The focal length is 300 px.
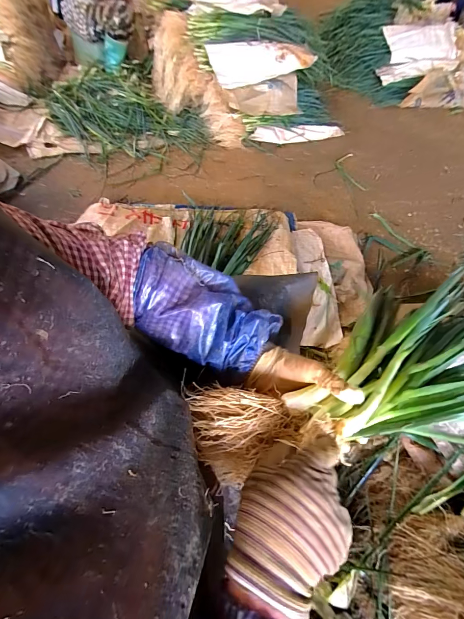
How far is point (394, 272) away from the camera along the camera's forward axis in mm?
1136

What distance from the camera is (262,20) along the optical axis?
1.464 meters

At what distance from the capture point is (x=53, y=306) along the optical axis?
0.203 m

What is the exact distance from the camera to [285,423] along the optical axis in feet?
1.050

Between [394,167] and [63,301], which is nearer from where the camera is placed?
[63,301]

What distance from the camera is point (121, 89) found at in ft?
5.159

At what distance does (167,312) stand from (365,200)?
133.1 cm

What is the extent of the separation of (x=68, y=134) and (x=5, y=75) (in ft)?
1.608

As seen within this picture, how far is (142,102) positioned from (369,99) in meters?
1.425

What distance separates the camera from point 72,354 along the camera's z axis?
22.8 cm

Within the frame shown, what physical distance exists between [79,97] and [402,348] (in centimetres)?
184.3

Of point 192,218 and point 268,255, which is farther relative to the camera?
point 192,218

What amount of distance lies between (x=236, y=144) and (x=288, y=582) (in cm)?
172.0

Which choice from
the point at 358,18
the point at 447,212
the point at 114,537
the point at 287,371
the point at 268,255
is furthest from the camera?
the point at 358,18

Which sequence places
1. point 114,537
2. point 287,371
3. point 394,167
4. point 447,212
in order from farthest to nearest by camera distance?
point 394,167
point 447,212
point 287,371
point 114,537

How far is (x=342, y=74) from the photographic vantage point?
2020 millimetres

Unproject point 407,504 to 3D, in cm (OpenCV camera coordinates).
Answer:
(29.0, 32.4, 49.3)

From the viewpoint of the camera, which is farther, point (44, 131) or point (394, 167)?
point (394, 167)

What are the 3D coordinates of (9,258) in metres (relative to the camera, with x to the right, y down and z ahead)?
(-0.147, -0.034, 0.196)

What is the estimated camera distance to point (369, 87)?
2.041 metres

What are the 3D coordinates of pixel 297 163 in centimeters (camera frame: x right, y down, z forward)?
(33.4, -74.4, 151.6)

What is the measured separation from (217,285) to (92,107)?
160.9cm

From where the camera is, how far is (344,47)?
6.644 ft
